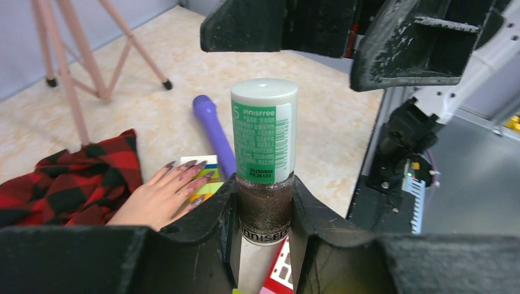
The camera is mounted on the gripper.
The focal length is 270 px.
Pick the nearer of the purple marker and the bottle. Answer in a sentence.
Of the purple marker and the bottle, the one in front from the camera's view is the bottle.

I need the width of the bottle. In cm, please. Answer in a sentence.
In reality, the bottle is 2.1 centimeters wide.

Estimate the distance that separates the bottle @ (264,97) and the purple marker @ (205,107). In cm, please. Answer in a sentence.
The distance from the bottle @ (264,97) to the purple marker @ (205,107) is 47.9 centimeters.

